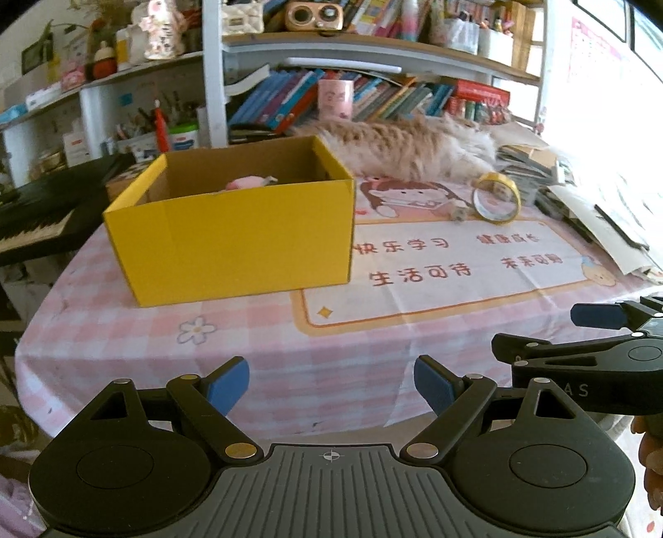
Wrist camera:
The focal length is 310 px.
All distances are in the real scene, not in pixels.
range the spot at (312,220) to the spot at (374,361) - 0.142 m
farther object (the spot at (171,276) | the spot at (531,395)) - the spot at (171,276)
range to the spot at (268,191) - 0.248 m
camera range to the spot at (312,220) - 0.275 m
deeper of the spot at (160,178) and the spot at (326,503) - the spot at (160,178)
